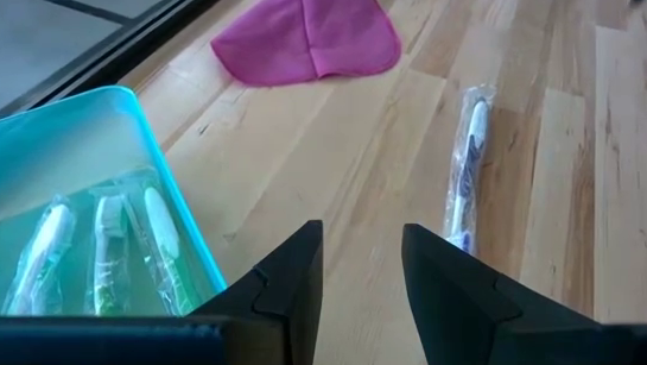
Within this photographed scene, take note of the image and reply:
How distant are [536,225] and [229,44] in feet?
0.985

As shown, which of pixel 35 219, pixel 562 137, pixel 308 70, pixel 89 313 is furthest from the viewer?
pixel 308 70

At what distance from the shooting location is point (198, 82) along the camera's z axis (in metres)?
0.353

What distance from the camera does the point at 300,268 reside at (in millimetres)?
77

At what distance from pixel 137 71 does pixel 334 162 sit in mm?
214

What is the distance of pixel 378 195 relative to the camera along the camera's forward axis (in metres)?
0.277

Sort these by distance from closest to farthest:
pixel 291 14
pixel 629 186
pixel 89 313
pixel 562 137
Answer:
1. pixel 89 313
2. pixel 629 186
3. pixel 562 137
4. pixel 291 14

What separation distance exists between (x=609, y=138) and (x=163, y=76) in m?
0.396

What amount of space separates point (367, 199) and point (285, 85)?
14.4cm

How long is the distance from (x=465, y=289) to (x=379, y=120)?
26.8 centimetres

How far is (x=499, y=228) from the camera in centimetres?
26.0

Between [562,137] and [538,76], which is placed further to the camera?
[538,76]

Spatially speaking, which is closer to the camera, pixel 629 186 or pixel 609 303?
pixel 609 303

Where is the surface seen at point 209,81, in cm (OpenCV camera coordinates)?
(-10.5, -9.3, 35.3)

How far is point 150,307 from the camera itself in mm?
221

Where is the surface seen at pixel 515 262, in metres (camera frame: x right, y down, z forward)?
(0.124, 0.051, 0.245)

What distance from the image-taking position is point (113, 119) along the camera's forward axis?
0.845 ft

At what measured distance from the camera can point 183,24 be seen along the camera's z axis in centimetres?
40.6

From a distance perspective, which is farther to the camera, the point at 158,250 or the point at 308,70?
the point at 308,70

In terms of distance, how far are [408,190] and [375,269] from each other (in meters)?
0.068

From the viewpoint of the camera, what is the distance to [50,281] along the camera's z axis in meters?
0.219

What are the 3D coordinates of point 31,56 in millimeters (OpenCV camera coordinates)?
(-1396, -602, 1830)

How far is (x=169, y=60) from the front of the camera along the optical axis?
37.3 cm
